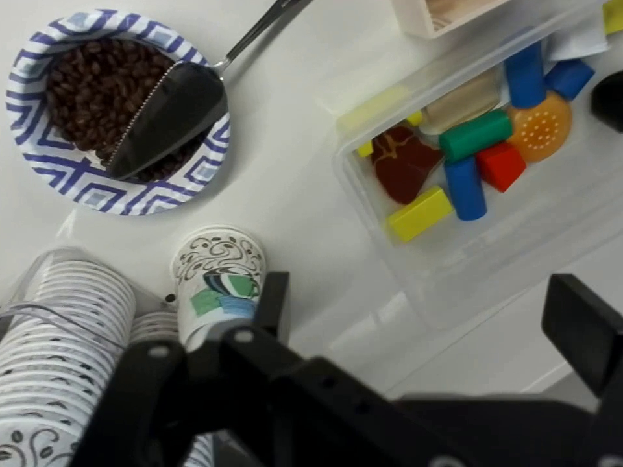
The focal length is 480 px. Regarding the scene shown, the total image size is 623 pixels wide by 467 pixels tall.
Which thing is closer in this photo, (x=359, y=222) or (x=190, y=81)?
(x=190, y=81)

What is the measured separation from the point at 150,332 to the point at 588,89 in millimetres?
471

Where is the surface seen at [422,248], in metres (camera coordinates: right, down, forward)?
(0.117, 0.015, 0.499)

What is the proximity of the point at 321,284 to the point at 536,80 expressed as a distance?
278 millimetres

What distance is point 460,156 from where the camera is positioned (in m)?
0.427

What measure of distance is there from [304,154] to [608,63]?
29.3 centimetres

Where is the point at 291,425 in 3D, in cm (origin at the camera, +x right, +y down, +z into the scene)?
(-0.4, 3.8, 9.5)

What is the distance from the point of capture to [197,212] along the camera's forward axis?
0.433 m

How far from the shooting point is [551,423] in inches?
3.46

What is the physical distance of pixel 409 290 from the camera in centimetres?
38.5

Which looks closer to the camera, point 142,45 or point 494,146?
point 142,45

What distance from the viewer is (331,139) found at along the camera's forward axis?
1.390 feet

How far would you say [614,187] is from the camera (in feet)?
1.659

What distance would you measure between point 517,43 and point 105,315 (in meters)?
0.384

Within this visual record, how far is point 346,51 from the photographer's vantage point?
38.9cm

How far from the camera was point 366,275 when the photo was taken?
1.658ft

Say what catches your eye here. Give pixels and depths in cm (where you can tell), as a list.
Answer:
- patterned bowl (30, 124): 34.4 cm
- serving utensil (176, 116): 35.0 cm
- clear bin (555, 207)

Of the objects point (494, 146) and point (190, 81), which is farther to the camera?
point (494, 146)
